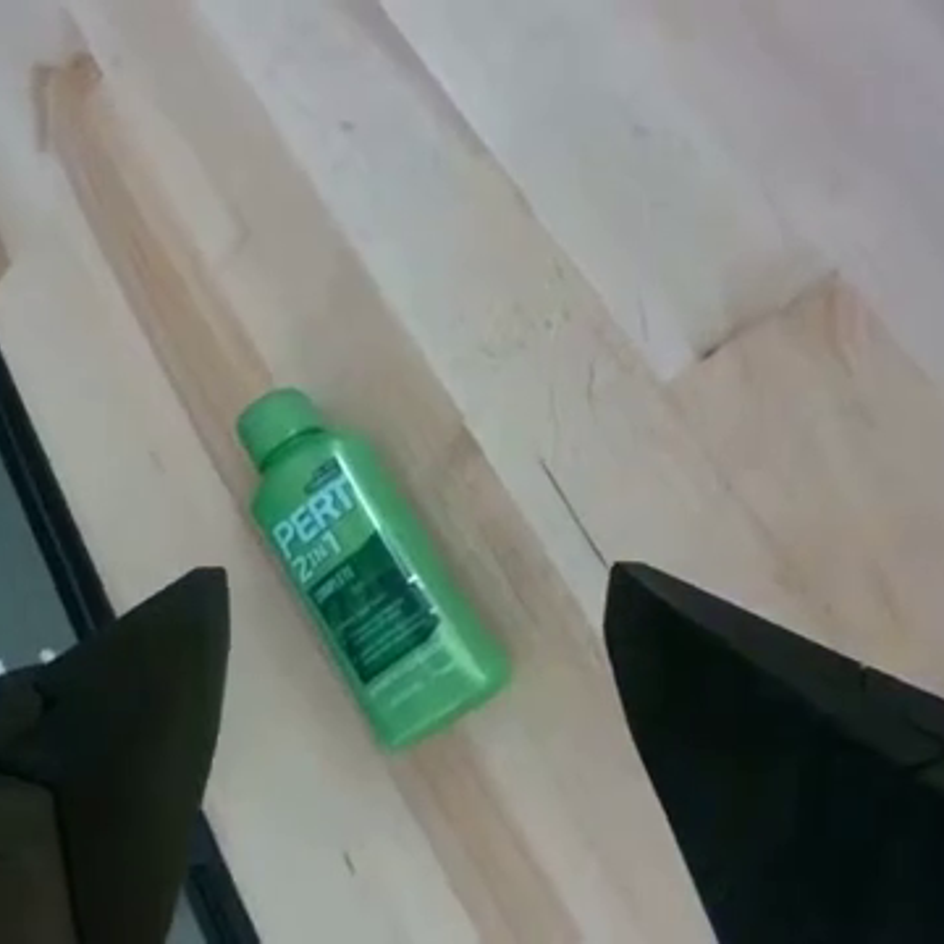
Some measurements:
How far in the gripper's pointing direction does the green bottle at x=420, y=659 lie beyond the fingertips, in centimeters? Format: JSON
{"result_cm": 7.9}

